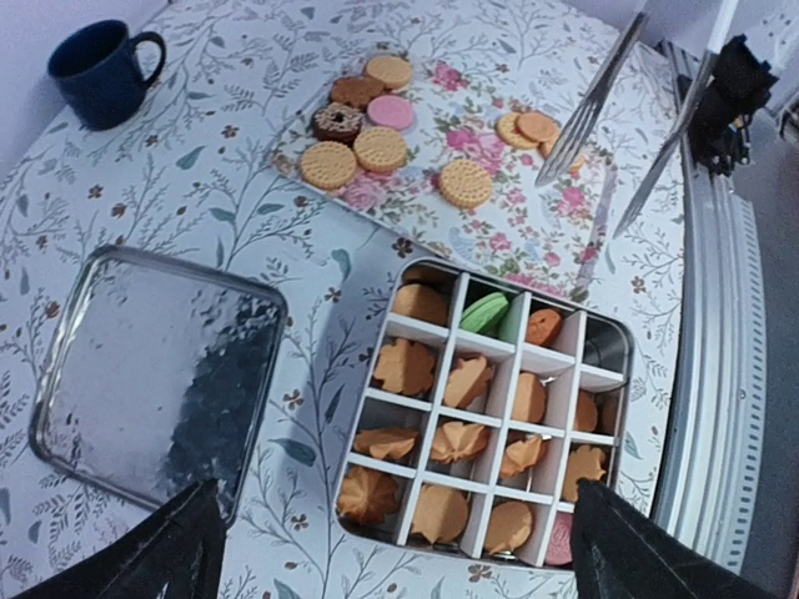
1. If a box is put right beside the lid on its left-hand side in the picture, is it horizontally closer to the cookie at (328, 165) than the lid is?
No
2. If the dark blue mug were moved to the opposite side of the gripper, would it then be to the left of the gripper from the camera's view?
No
3. Which border of the image, right or left, is nearer to the dark blue mug?
Left
4. Seen by the camera, which item is not farther right, the lid or the cookie?
The lid
